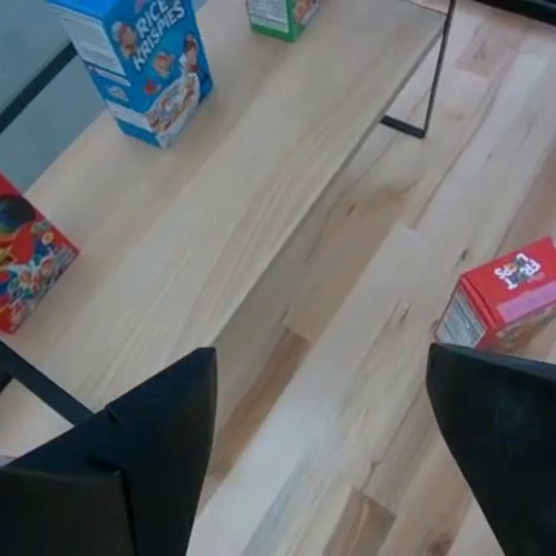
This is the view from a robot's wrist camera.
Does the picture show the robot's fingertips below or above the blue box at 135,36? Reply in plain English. The robot's fingertips appear below the blue box at 135,36 in the picture.
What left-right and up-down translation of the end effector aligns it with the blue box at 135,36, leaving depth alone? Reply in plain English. The offset is 97 millimetres left and 94 millimetres up.
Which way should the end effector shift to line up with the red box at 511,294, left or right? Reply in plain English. Right, judging by the image.
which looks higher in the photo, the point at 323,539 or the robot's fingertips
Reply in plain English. The robot's fingertips are higher in the photo.
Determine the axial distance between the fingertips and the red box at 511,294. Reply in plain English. 212 millimetres forward.
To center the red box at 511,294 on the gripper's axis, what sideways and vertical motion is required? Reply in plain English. The alignment correction needed for the red box at 511,294 in the tool frame is 146 millimetres right and 64 millimetres down.
